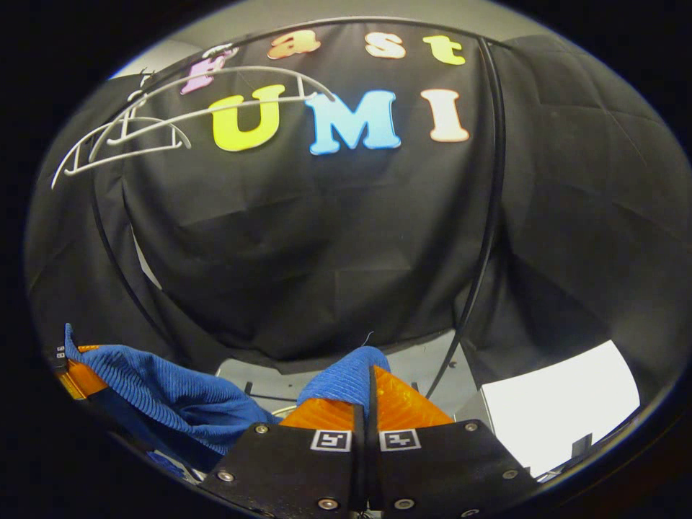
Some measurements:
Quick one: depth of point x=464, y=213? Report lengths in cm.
About 86.0 centimeters from the camera.
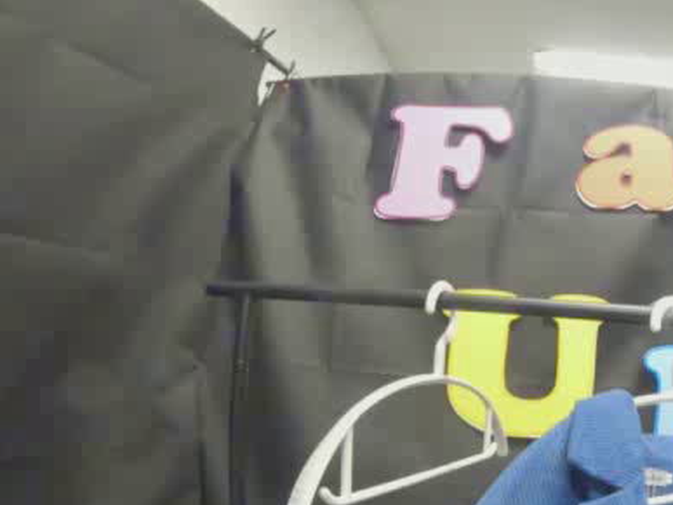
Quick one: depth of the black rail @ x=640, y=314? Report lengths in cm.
About 44.3 centimeters from the camera.
